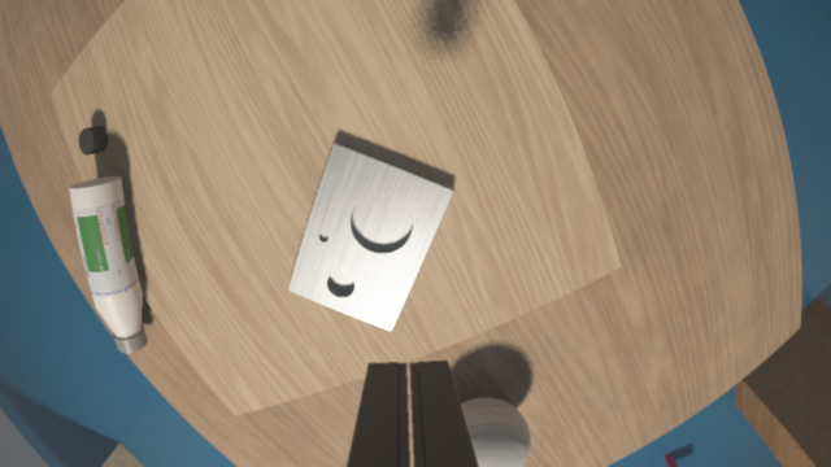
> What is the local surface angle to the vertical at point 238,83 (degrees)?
90°.
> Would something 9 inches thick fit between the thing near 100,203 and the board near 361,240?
No.
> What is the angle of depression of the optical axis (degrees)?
72°.
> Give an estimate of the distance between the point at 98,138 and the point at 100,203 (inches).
2 inches.
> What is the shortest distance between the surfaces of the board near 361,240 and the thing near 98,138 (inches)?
7 inches.
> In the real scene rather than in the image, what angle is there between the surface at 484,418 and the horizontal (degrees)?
81°.
